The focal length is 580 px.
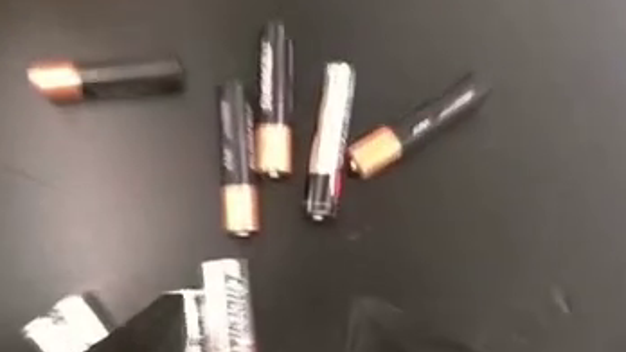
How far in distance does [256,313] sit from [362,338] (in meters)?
0.074

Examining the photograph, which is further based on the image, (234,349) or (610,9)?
(610,9)

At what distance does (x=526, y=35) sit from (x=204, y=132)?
0.324 feet

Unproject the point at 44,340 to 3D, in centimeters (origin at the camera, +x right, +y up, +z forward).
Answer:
(-7.7, -4.7, 15.5)

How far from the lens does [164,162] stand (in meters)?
0.171

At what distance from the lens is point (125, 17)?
177 millimetres

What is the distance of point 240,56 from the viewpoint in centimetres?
17.8

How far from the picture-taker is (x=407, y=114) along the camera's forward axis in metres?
0.173

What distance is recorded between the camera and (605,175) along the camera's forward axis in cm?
18.2

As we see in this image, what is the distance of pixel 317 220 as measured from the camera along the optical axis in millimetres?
169

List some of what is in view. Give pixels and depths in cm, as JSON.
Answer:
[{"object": "loose batteries", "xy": [265, 123], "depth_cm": 16.8}]

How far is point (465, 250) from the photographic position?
0.575 ft

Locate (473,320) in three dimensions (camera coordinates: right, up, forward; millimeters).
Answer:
(45, -42, 172)

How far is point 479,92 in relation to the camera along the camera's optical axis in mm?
175

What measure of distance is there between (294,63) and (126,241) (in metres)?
0.073

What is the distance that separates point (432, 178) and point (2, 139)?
130 mm
